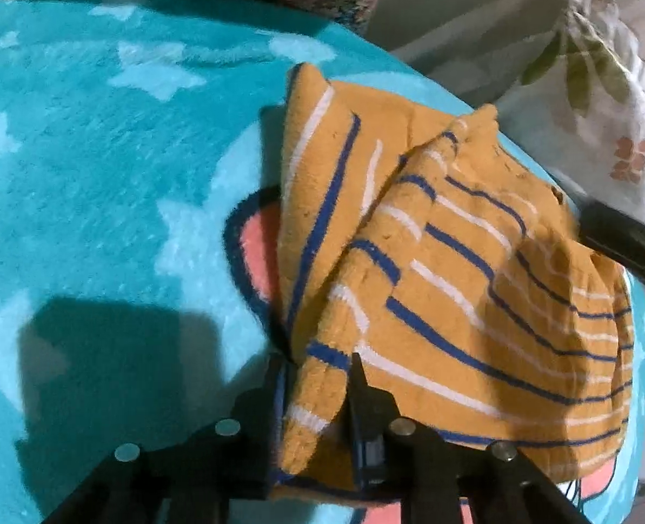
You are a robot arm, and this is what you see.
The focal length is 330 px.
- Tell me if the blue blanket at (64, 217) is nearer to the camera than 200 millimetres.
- Yes
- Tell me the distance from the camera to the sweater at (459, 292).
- About 172 millimetres
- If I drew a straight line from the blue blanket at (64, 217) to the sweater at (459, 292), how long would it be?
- About 202 millimetres
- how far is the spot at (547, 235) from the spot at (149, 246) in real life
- About 276 millimetres
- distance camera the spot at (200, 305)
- About 131 millimetres
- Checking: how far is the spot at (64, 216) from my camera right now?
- About 114 millimetres
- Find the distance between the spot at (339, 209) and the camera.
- About 136 millimetres
